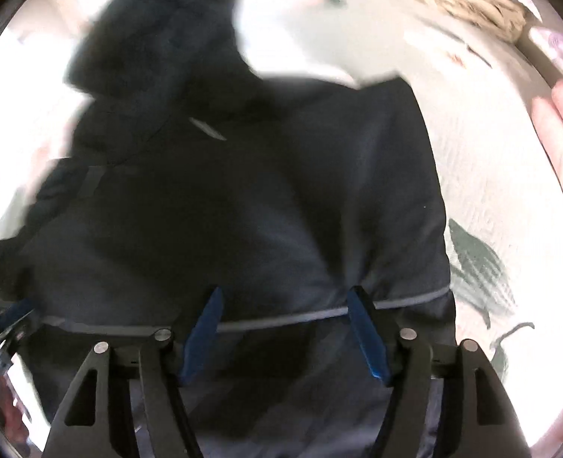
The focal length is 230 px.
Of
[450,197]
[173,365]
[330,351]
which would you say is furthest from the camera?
[450,197]

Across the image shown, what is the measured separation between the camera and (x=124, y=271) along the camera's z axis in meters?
0.13

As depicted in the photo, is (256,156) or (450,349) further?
(256,156)

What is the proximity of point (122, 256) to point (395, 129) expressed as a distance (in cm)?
22.0

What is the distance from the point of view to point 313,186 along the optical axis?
0.475ft

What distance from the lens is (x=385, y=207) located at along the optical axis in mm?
141

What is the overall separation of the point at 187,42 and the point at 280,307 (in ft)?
0.86

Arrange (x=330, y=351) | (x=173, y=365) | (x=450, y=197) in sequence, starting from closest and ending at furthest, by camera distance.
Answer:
(x=173, y=365) < (x=330, y=351) < (x=450, y=197)

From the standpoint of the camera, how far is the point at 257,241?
13.7 centimetres

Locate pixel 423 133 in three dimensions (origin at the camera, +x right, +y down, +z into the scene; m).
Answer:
(0.119, -0.081, 0.157)

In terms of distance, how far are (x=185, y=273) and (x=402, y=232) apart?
0.453 feet

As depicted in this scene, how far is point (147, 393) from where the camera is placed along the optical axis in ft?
0.15

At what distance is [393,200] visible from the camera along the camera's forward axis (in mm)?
142

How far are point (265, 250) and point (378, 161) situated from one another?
0.10 meters

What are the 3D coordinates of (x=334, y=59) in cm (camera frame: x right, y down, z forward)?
(5.8, -19.0, 20.5)

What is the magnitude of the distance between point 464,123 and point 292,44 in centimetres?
22.0

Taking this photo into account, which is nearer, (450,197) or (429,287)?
(429,287)

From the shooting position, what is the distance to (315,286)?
132mm

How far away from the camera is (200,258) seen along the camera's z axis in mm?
133

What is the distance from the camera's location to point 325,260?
0.14m

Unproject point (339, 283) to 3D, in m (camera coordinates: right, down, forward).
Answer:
(0.034, 0.032, 0.133)

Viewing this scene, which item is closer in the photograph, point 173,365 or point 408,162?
point 173,365

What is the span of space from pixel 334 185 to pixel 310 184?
0.02 m
